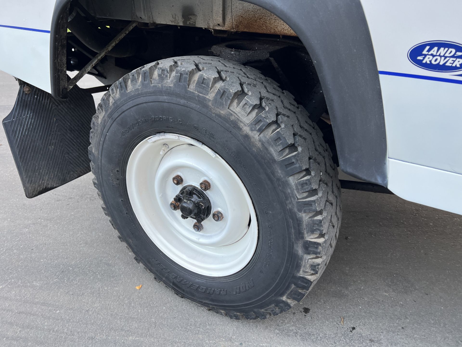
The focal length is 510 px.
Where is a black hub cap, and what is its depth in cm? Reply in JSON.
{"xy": [193, 203], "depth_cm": 138.2}
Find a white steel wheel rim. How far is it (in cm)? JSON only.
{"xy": [169, 223], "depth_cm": 151.8}
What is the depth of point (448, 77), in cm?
95.9
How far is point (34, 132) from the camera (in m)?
1.633
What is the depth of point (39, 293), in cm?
156.0
